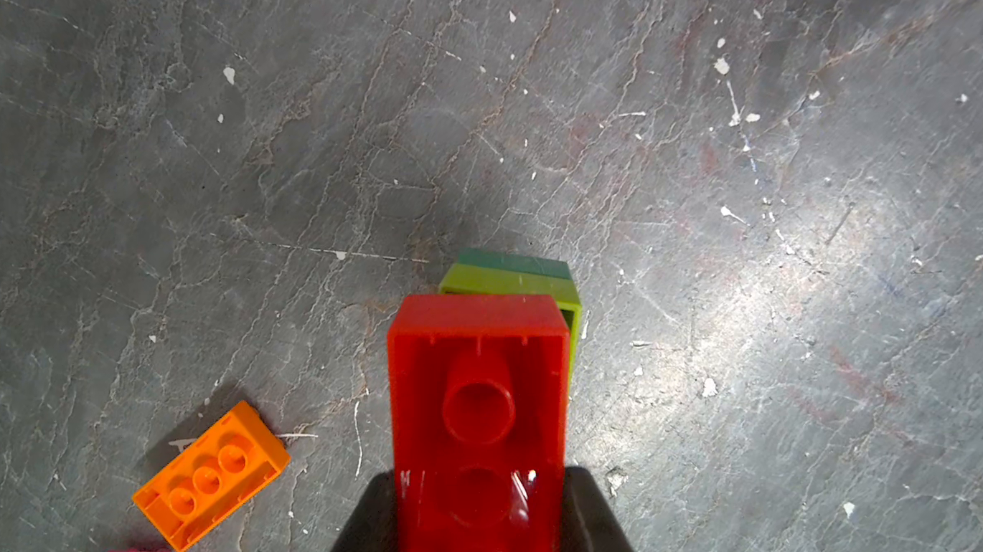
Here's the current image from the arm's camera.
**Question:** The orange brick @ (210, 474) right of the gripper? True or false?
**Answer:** false

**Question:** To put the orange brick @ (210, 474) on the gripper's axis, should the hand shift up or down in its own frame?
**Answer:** down

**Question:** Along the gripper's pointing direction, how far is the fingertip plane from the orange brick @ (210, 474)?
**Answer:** 7.8 cm

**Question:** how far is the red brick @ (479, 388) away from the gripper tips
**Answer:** 3.0 cm

